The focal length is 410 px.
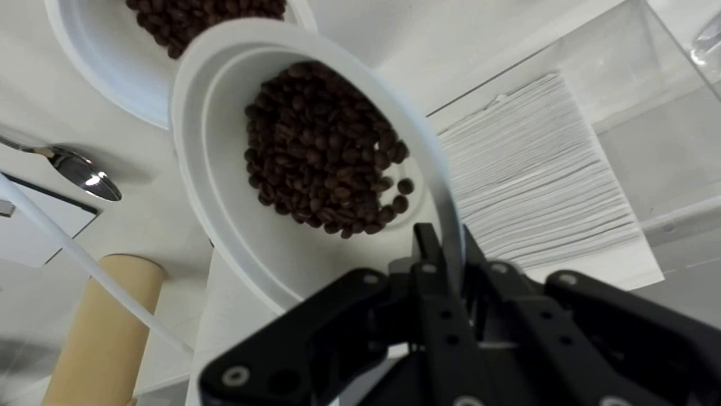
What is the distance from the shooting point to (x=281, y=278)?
23.2 centimetres

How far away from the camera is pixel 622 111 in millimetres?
370

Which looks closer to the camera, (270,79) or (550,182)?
(270,79)

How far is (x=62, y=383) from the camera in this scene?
478 mm

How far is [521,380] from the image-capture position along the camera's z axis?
0.086 meters

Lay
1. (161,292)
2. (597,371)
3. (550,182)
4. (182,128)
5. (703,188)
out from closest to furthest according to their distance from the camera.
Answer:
(597,371) < (182,128) < (550,182) < (703,188) < (161,292)

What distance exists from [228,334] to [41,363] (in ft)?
3.259

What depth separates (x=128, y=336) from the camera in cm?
52.7

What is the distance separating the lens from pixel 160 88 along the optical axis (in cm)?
30.1

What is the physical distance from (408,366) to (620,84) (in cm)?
35.5

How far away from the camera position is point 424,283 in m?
0.119

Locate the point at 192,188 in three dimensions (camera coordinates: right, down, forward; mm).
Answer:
(-88, -9, 214)

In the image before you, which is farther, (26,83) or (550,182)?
(26,83)

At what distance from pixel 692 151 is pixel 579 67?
115 mm

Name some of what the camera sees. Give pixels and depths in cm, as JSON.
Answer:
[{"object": "raised bowl", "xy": [225, 169], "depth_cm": 22.1}]

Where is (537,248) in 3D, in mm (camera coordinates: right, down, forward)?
(116, 29, 277)

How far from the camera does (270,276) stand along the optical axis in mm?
231

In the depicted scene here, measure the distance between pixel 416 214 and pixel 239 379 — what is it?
13.2 centimetres
